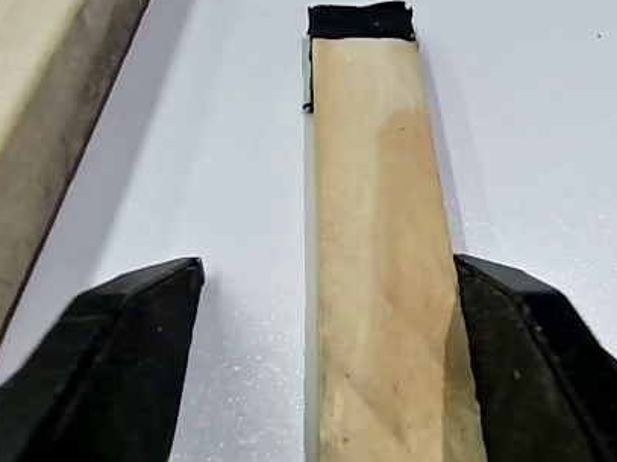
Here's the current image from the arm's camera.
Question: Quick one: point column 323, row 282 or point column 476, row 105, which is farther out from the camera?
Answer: Point column 476, row 105 is the more distant one.

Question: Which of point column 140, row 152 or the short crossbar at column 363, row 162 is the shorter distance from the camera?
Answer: The short crossbar at column 363, row 162 is closer.

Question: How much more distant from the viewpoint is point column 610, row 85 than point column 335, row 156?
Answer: Around 2.2 cm deeper.

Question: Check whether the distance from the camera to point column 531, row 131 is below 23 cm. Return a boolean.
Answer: True

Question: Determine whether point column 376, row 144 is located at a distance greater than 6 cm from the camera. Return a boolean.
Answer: True

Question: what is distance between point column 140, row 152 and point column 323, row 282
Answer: About 6.8 cm.

